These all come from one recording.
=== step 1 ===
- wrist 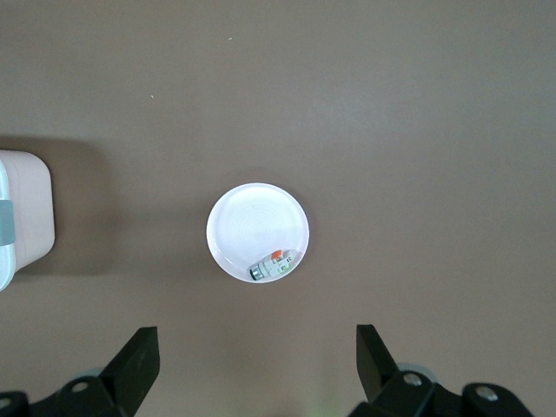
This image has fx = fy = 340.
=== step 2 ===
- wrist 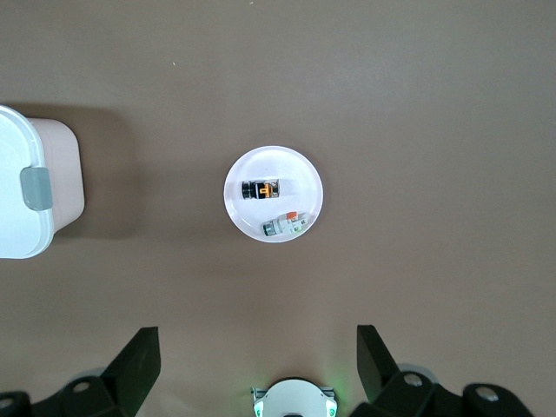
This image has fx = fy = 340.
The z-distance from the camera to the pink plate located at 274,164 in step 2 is 25 in.
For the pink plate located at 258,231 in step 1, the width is 7 in.
